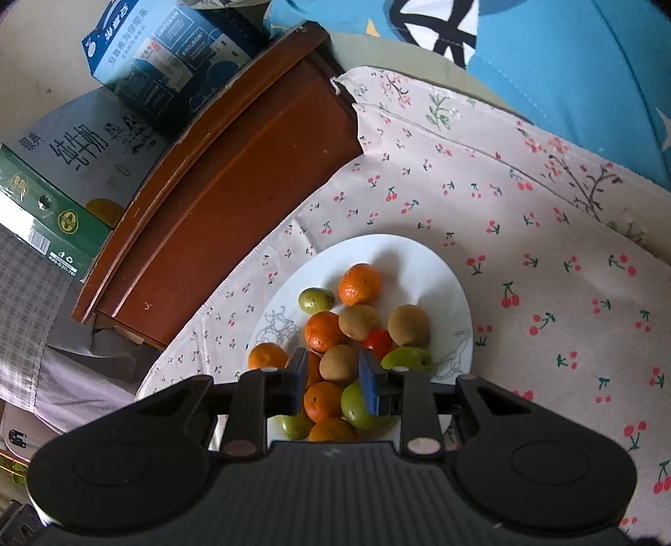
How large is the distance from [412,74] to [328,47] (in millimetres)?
148

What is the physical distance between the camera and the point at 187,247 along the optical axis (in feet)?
1.153

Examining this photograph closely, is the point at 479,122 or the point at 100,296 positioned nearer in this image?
the point at 479,122

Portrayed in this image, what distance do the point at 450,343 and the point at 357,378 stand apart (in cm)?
6.6

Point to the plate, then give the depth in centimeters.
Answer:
[419,261], 21.5 centimeters

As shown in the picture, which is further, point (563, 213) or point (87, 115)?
point (87, 115)

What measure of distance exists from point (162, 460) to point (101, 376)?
64.5 centimetres

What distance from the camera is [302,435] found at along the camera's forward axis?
7.83 inches

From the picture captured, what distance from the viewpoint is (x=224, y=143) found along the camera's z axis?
28.9 cm

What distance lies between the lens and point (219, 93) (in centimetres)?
26.7

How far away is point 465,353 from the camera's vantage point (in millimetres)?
160

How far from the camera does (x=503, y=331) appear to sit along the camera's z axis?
16.4 cm

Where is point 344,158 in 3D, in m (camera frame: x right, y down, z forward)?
(0.016, -0.145, 0.349)

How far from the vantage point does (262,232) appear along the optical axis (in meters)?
0.377

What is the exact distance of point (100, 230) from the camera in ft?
0.928

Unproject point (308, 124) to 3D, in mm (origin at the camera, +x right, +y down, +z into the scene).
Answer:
(-25, -171, 309)

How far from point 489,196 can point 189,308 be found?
0.391 metres

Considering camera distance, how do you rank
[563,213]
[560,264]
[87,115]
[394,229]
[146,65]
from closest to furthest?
[563,213] < [560,264] < [394,229] < [87,115] < [146,65]
